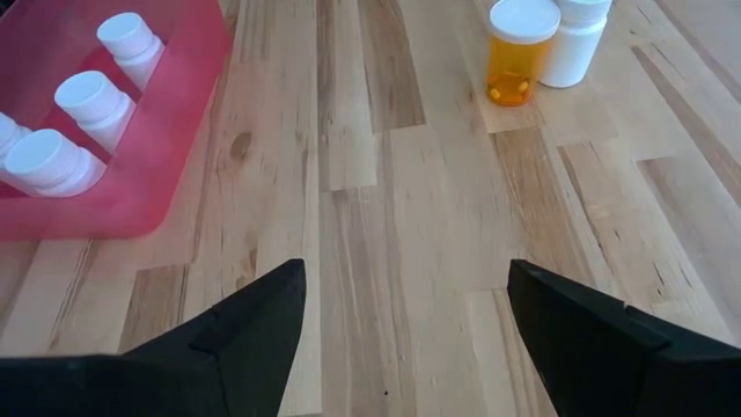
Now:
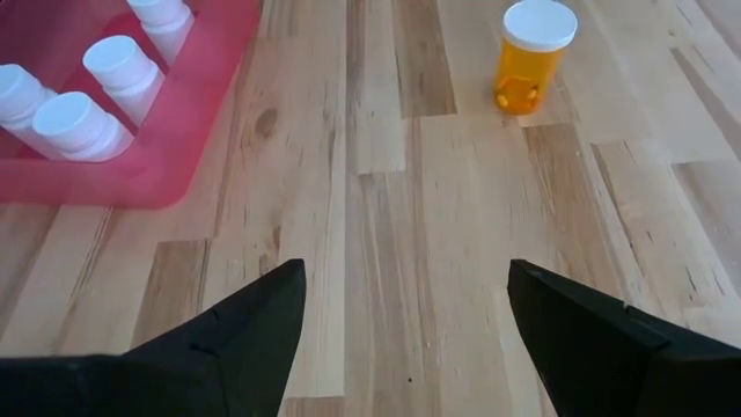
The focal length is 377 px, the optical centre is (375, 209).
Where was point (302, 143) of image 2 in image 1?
[276, 163]
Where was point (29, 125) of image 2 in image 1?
[2, 165]
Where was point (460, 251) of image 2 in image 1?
[432, 261]
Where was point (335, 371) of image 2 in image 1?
[312, 388]
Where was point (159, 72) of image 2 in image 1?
[131, 103]
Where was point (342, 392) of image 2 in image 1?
[319, 409]
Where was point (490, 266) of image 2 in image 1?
[462, 274]
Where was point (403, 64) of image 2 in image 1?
[373, 79]
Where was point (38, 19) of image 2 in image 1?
[15, 58]
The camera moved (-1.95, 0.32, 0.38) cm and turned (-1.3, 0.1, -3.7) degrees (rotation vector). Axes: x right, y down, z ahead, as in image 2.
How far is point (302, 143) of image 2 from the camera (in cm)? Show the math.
In image 1: (276, 163)
Lens distortion: small
Without the rotation = (276, 163) rotated by (1.3, -0.1, 3.7) degrees = (278, 148)
Shift in x = 278 − 302 = -24 px
Pixels from centre = 278 − 375 = -97 px
Depth = (focal length × move right − pixels from centre × move ahead) / shift = (377 × (-1.95) − (-97) × 0.38) / (-24) = (-735.15 − (-36.86)) / (-24) = -698.29 / (-24) = 29.1 cm
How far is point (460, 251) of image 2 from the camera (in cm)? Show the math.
In image 1: (432, 261)
Lens distortion: small
Without the rotation = (432, 261) rotated by (1.3, -0.1, 3.7) degrees = (428, 256)
Shift in x = 428 − 460 = -32 px
Pixels from centre = 428 − 375 = 53 px
Depth = (focal length × move right − pixels from centre × move ahead) / shift = (377 × (-1.95) − 53 × 0.38) / (-32) = (-735.15 − 20.14) / (-32) = -755.29 / (-32) = 23.6 cm
